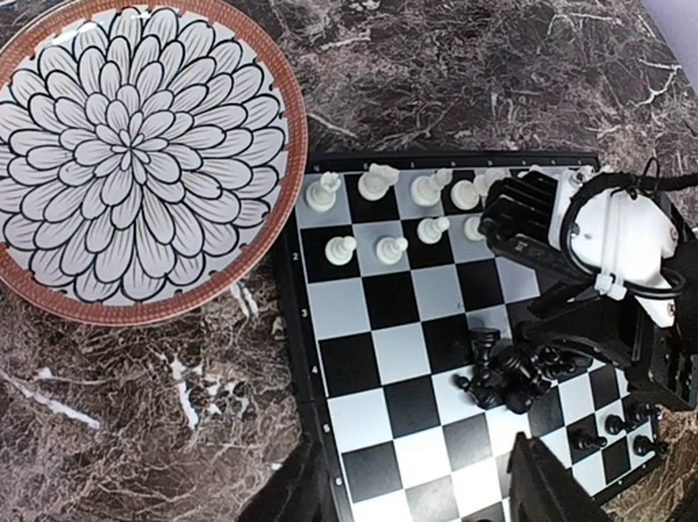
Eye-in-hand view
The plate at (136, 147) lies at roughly 239 mm from the camera.
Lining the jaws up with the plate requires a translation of 161 mm to the left and 26 mm up.
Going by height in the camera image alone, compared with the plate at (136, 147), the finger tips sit lower.
